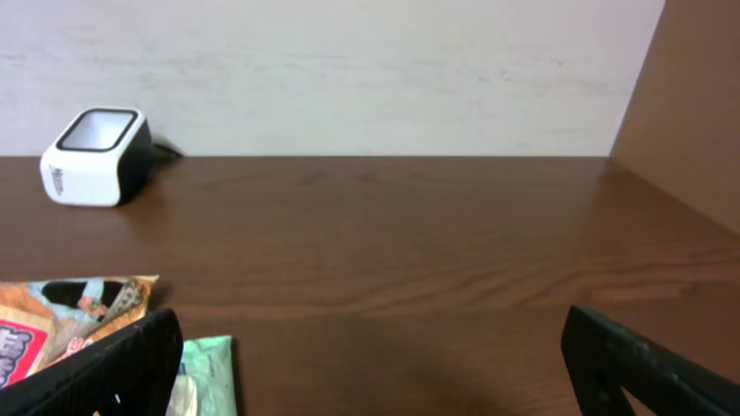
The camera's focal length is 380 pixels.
**Tell me whether the candy bar wrapper near 60,313 is left or right of the end effector.
a: right b: left**
b: left

**With 20 cm more along my pointing direction, would I still be short of the candy bar wrapper near 60,313?
a: Yes b: No**
b: No

